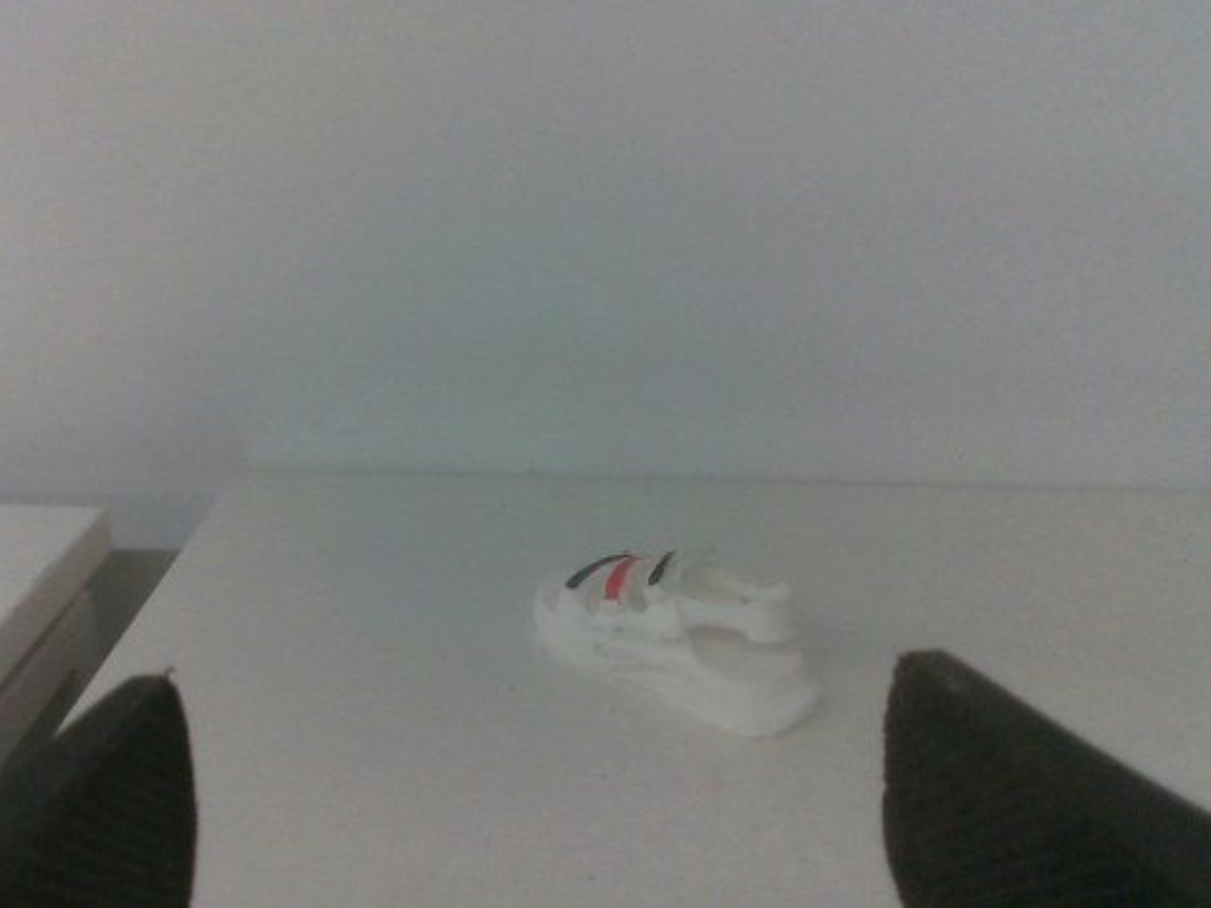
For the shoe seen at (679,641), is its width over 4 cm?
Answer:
yes
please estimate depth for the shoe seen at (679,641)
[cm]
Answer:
47.4
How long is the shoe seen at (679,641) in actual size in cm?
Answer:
11.8
